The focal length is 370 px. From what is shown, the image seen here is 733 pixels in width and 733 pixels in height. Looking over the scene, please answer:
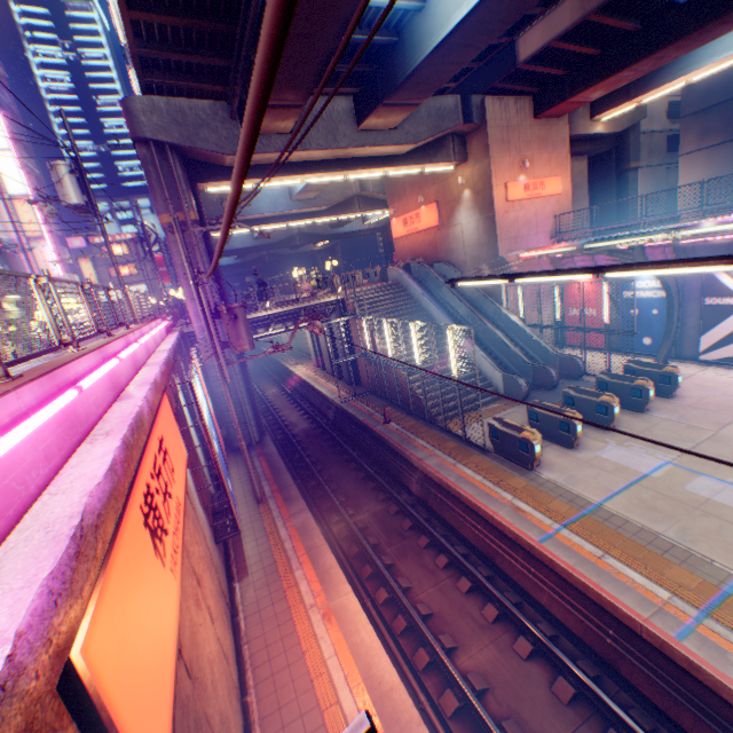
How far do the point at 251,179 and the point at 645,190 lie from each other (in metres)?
39.2

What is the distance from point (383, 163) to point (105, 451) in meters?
20.5

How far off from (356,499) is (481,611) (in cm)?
641

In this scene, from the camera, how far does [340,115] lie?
1719 centimetres

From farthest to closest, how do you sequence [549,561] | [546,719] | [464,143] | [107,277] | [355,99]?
[107,277]
[464,143]
[355,99]
[549,561]
[546,719]

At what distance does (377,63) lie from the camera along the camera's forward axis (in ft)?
48.8

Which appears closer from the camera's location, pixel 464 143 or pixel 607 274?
pixel 607 274

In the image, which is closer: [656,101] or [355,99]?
[355,99]

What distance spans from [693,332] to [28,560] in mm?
23878

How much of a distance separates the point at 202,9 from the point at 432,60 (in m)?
7.37

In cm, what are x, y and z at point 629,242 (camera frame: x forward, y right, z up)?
(945, 677, 320)

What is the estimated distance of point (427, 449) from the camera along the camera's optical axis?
49.1ft

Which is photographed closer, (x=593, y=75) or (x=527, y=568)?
(x=527, y=568)

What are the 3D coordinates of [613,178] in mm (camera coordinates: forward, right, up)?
(27500, 18520, 14137)

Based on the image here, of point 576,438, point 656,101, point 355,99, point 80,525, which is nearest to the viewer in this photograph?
point 80,525

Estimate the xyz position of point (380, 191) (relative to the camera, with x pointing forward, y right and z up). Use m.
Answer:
(33.25, 1.30, 15.85)

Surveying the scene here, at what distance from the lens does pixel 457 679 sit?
7.55m

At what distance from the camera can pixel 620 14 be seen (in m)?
15.2

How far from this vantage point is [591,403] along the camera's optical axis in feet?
46.0

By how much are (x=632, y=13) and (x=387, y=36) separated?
1076cm

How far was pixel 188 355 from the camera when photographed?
799 inches

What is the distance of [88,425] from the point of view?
447cm

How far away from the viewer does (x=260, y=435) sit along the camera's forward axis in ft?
62.6
